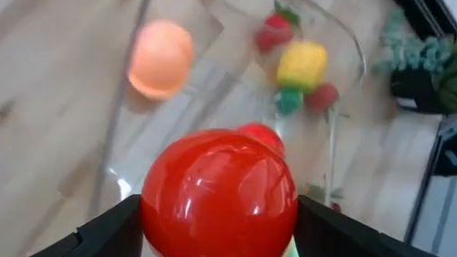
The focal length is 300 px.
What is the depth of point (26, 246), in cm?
20.4
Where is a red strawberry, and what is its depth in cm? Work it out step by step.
Position in the image: (275, 34)
Endpoints: (266, 20), (278, 44)
Apparent size = √((278 - 266)² + (44 - 20)²) = 27 px
Actual size ≈ 2.8 cm
Depth = focal length · actual size / apparent size = 300 · 2.8 / 27 = 31.1 cm
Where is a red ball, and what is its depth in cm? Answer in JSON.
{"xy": [218, 198], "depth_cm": 8.4}
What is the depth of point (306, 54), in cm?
28.9
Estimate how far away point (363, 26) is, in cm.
40.4
